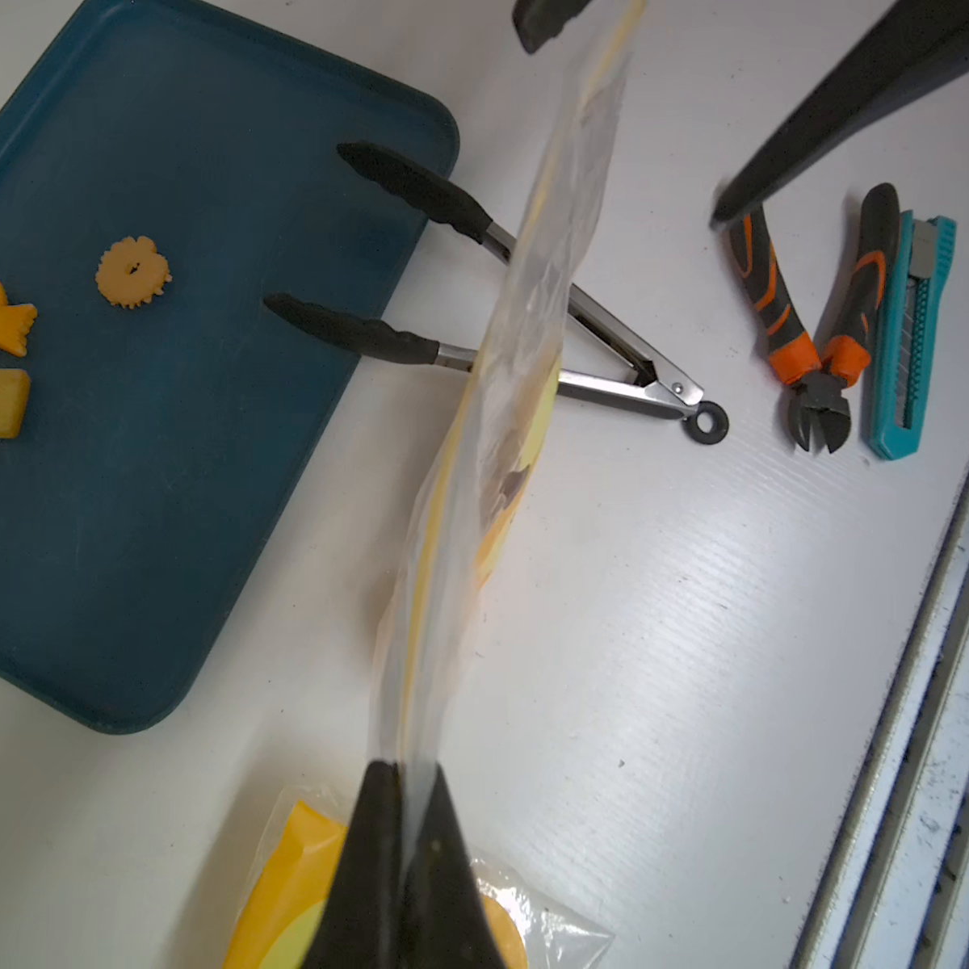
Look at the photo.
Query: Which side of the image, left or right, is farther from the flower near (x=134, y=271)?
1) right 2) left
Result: 1
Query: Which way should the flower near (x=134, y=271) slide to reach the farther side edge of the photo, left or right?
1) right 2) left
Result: 1
